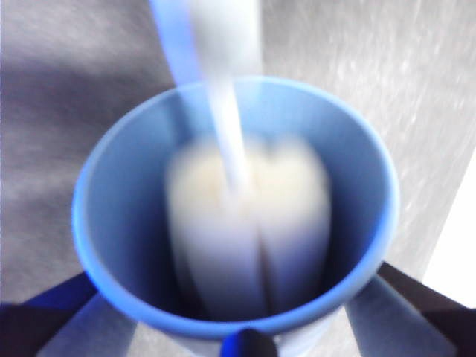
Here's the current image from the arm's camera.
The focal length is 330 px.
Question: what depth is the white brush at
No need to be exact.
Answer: 100 millimetres

